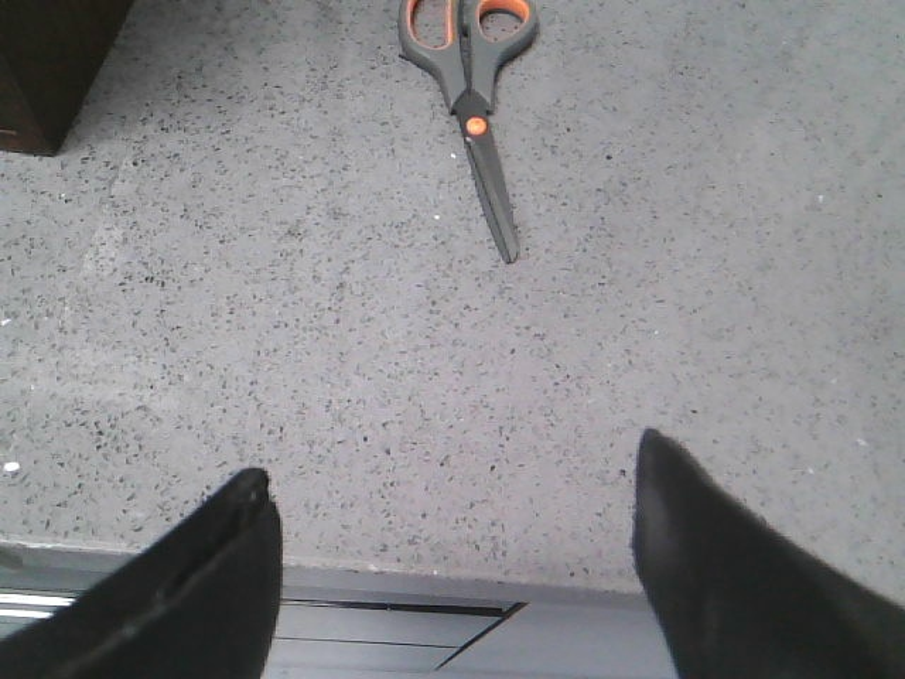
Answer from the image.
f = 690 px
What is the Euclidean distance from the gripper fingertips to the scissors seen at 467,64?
12.4 inches

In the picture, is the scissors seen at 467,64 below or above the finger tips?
above

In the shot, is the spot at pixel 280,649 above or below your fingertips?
below

